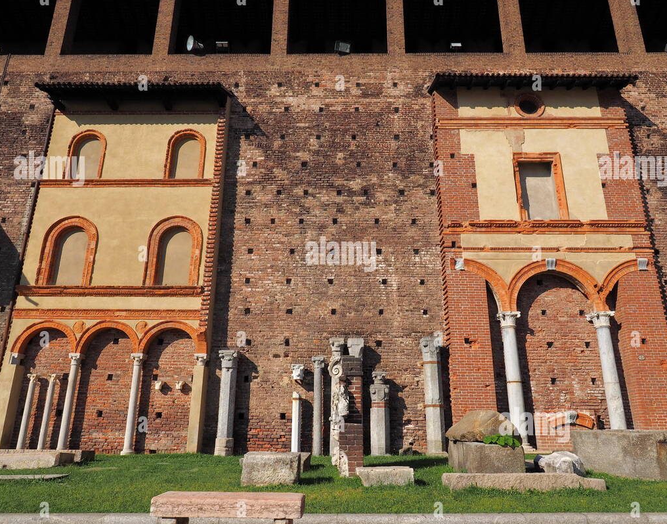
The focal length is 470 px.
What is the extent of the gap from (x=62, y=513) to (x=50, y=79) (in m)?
16.4

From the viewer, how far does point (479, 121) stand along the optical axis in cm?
1540

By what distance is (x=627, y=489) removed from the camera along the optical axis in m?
7.67

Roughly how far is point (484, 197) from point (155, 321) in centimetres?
1050

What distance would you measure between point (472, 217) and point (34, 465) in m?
12.8

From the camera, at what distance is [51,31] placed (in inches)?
730

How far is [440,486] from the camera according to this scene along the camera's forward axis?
306 inches

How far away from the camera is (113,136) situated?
1625cm

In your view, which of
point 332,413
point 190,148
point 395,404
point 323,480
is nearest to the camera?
point 323,480

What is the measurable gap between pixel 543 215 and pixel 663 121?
19.7 ft

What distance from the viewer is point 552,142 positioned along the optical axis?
49.6 ft

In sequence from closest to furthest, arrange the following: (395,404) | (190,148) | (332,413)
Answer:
(332,413), (395,404), (190,148)

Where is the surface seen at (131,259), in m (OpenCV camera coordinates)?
(-6.15, -0.06, 14.58)

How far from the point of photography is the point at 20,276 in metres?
14.6

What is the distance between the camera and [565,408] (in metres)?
12.6

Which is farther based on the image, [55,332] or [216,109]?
[216,109]

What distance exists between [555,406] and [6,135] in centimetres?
1961

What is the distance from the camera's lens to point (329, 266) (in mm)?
14741

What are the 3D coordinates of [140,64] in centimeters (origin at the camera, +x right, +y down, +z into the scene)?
(-698, -713, 1762)

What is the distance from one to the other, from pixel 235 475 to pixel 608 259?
11.7m

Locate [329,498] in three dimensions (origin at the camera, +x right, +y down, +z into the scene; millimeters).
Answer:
(-52, 3574, 6980)

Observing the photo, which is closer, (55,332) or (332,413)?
(332,413)

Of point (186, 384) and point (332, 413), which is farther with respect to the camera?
point (186, 384)
